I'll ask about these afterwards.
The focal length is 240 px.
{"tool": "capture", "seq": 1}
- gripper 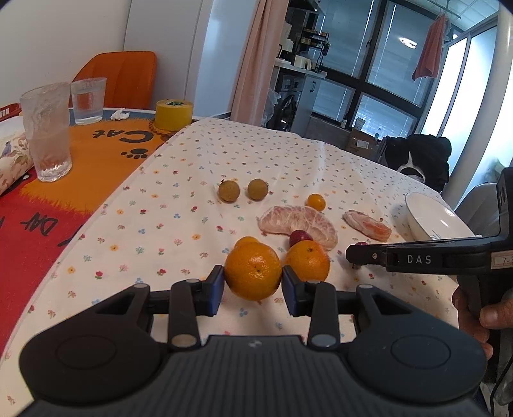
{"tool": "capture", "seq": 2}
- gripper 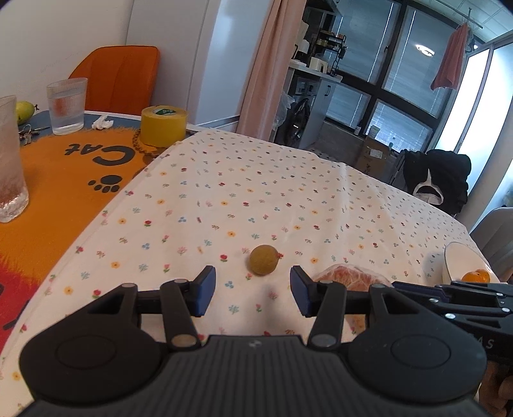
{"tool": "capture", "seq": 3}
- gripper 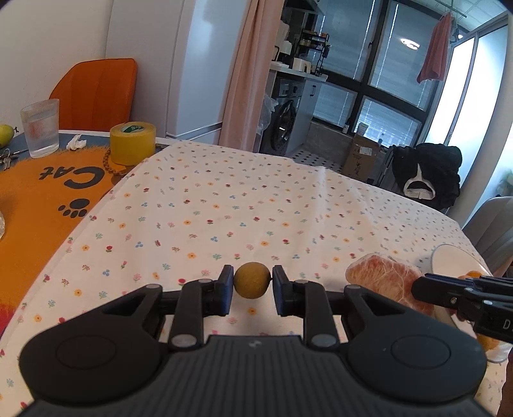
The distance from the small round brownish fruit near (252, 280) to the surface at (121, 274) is 120 mm.
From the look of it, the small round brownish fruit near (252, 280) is 137 mm from the camera.
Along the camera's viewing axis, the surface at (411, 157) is 987 mm out.
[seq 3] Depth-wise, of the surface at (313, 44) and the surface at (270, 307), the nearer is the surface at (270, 307).
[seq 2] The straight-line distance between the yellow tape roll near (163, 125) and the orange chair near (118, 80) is 695 mm.
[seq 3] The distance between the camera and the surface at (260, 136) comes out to 1507 mm.
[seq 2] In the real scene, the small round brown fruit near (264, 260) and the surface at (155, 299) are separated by 116 mm, point to point.
